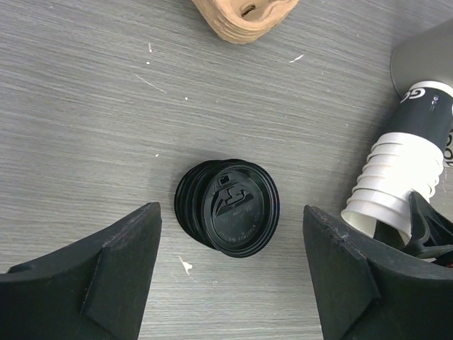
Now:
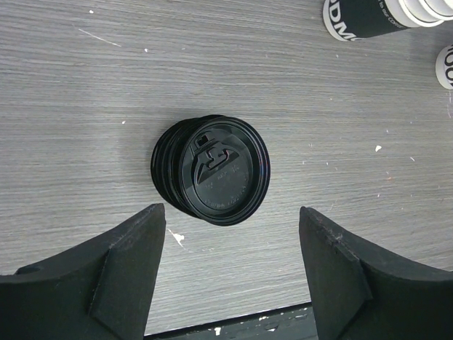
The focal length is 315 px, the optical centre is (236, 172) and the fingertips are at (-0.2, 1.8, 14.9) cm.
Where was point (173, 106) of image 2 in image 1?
[201, 148]
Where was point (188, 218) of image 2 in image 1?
[199, 248]
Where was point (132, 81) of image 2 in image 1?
[170, 122]
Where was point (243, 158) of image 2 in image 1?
[257, 200]
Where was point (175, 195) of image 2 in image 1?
[195, 224]
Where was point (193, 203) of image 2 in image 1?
[209, 233]
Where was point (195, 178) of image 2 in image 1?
[214, 211]
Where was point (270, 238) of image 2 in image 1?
[269, 280]
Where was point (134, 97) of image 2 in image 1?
[169, 136]
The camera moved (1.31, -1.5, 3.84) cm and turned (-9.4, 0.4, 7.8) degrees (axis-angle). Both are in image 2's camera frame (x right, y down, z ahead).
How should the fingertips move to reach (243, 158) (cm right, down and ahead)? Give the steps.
Match in image 1: (257, 200)
Lens distortion: small
With the camera's turn undone = (257, 200) rotated by (9.4, -0.4, -7.8) degrees = (255, 145)
Disparity in y = 145 - 158 = -13 px
Pixels from centre = 145 - 172 = -27 px
Depth = (focal length × move down - pixels from centre × move ahead) / disparity = (315 × (-1.5) - (-27) × 3.84) / (-13) = (-472.5 - (-103.68)) / (-13) = -368.82 / (-13) = 28.4 cm
Right of the camera = (x - centre x) × depth / focal length = (243 - 236) × 28.4 / 315 = 0.6 cm
Down from the camera = (y - centre y) × depth / focal length = (158 - 172) × 28.4 / 315 = -1.3 cm
From the fingertips = (right, down, depth) - fingertips = (0.6, -1.3, 28.4) - (-0.2, 1.8, 14.9) = (0.8, -3.1, 13.5) cm
Between the fingers? no
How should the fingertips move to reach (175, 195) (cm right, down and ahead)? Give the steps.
Match in image 1: (195, 224)
Lens distortion: small
With the camera's turn undone = (195, 224) rotated by (9.4, -0.4, -7.8) degrees = (197, 177)
Disparity in x = 197 - 175 = 22 px
Pixels from centre = 197 - 236 = -39 px
Depth = (focal length × move right - pixels from centre × move ahead) / disparity = (315 × 1.31 - (-39) × 3.84) / 22 = (412.65 - (-149.76)) / 22 = 562.41 / 22 = 25.6 cm
Right of the camera = (x - centre x) × depth / focal length = (175 - 236) × 25.6 / 315 = -5.0 cm
Down from the camera = (y - centre y) × depth / focal length = (195 - 172) × 25.6 / 315 = 1.9 cm
From the fingertips = (right, down, depth) - fingertips = (-5.0, 1.9, 25.6) - (-0.2, 1.8, 14.9) = (-4.8, 0.1, 10.7) cm
Between the fingers? no
